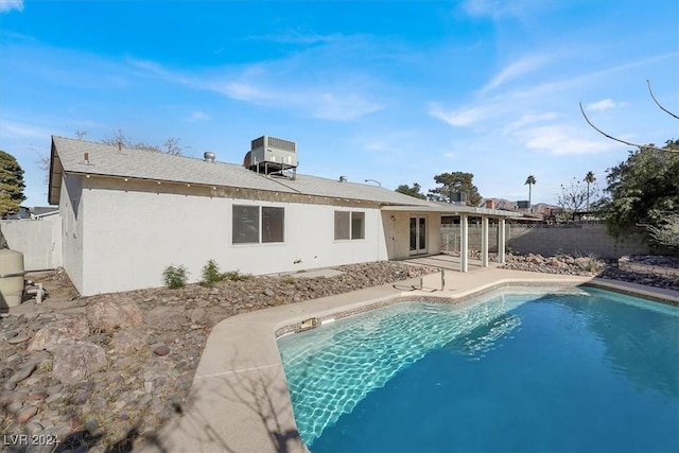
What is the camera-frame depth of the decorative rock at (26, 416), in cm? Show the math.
Edge pixels: (17, 420), (37, 407)
Real size across the line of sight ≈ 25.6 cm
Size in pixels = √((37 − 17)² + (420 − 407)²) = 24 px
Focal length ≈ 330 px
Distance from the camera = focal length × real size ÷ size in pixels = 330 × 25.6 ÷ 24 = 352.0 cm
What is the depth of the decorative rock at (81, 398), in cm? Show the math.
Edge pixels: (71, 397), (90, 397)
Real size across the line of sight ≈ 21.7 cm
Size in pixels = 90 − 71 = 19 px
Distance from the camera = focal length × real size ÷ size in pixels = 330 × 21.7 ÷ 19 = 376.9 cm
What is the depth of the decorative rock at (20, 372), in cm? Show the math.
Edge pixels: (9, 382), (35, 363)
Real size across the line of sight ≈ 41.4 cm
Size in pixels = √((35 − 9)² + (382 − 363)²) = 32 px
Distance from the camera = focal length × real size ÷ size in pixels = 330 × 41.4 ÷ 32 = 426.9 cm
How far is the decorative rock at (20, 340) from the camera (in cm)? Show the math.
Edge pixels: (8, 341), (30, 337)
Real size across the line of sight ≈ 34.0 cm
Size in pixels = √((30 − 8)² + (341 − 337)²) = 22 px
Distance from the camera = focal length × real size ÷ size in pixels = 330 × 34.0 ÷ 22 = 510.0 cm
